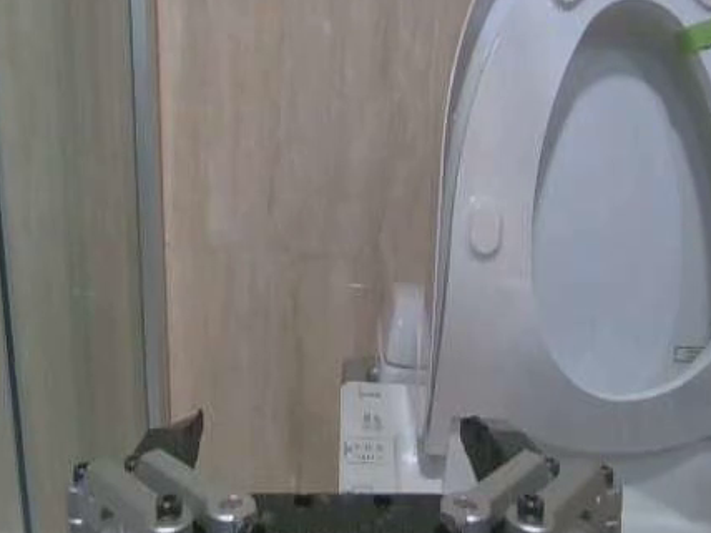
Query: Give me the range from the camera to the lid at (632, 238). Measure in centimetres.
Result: 62.2 cm
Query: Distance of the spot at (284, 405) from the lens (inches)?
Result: 36.1 in
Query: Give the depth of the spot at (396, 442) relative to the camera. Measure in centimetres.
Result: 60.9 cm
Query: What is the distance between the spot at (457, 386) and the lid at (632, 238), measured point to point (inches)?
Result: 9.5 in
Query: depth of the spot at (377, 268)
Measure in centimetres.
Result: 89.8 cm
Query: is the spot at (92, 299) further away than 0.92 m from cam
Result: no
